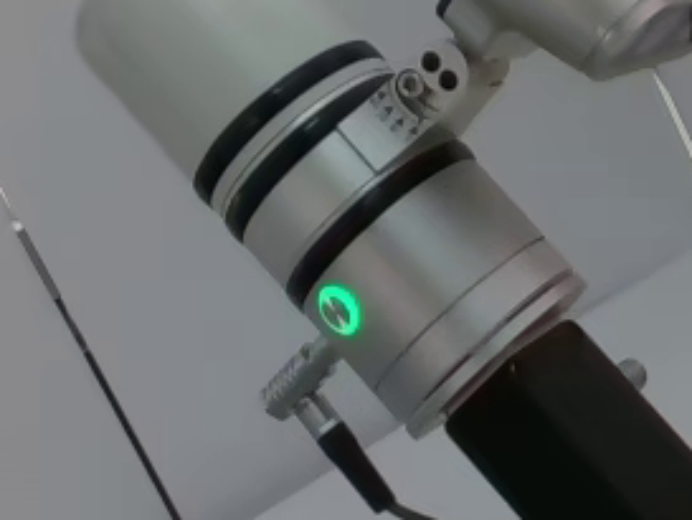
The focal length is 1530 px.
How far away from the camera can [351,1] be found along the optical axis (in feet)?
3.156

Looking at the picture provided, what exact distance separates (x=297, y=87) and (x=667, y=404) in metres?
0.456

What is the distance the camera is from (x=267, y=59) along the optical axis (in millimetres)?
370

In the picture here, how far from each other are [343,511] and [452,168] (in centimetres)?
52.7

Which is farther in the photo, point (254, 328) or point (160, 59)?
point (254, 328)

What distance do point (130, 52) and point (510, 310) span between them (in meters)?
0.113

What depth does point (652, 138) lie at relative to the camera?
1024 millimetres

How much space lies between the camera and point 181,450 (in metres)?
0.965

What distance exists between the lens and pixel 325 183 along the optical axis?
1.189ft

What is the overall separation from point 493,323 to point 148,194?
61.2cm

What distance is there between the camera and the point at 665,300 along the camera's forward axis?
950 millimetres

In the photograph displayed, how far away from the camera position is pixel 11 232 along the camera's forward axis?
932mm

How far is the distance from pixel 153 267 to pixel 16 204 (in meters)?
0.086

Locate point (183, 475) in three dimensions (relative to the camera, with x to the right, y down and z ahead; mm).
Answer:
(-96, 130, 966)

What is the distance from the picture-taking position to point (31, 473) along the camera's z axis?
0.941 m

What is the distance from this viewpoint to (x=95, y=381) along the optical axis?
0.950 meters

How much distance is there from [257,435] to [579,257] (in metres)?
0.239

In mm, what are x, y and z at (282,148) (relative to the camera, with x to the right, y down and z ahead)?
(-15, -26, 365)

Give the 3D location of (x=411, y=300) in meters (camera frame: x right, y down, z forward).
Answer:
(0.015, 0.009, 0.357)

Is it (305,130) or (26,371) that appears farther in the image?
(26,371)
